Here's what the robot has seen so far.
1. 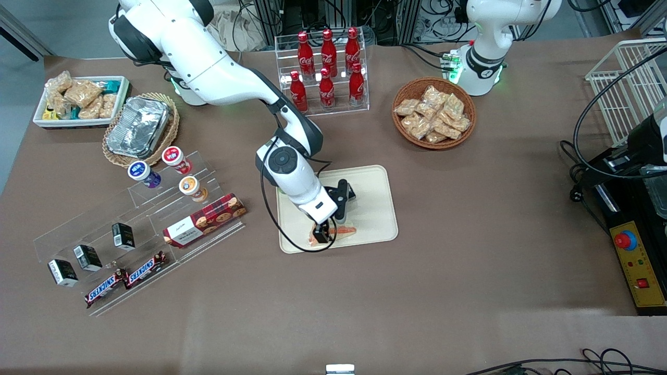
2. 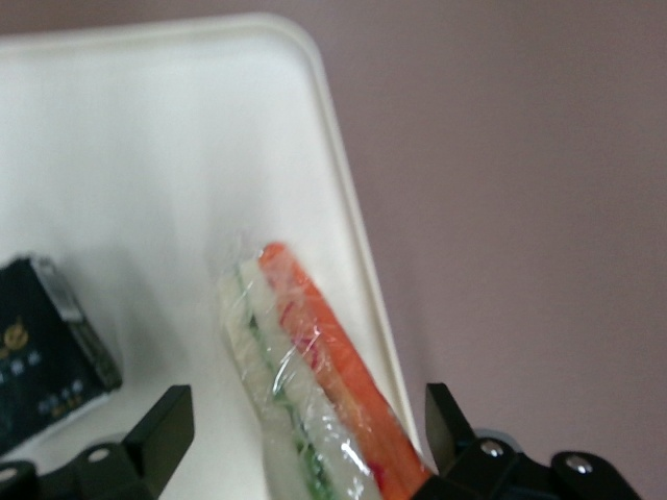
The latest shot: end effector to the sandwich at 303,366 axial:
3.5 centimeters
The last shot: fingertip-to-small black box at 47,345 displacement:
11.9 centimeters left, 0.8 centimeters up, 2.2 centimeters forward
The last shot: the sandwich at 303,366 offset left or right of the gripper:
0.7 centimeters left
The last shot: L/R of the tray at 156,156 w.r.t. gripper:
left
